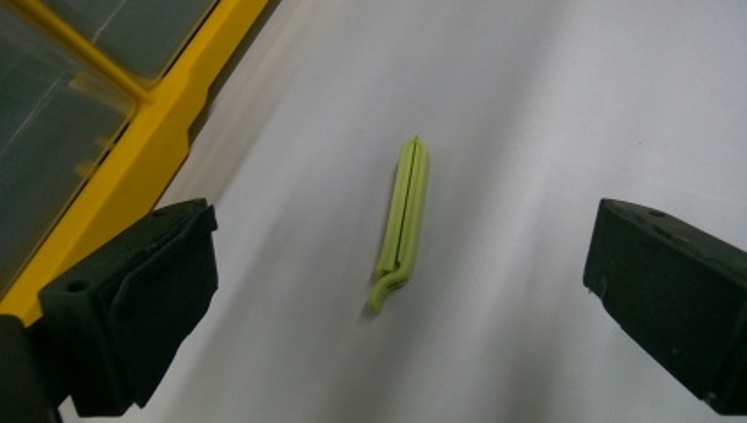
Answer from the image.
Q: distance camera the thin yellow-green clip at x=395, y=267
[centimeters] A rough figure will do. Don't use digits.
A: Fourteen centimetres.
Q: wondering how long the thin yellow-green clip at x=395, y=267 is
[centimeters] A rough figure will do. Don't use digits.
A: Six centimetres.
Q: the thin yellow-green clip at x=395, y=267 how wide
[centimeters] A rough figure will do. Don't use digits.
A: One centimetre.
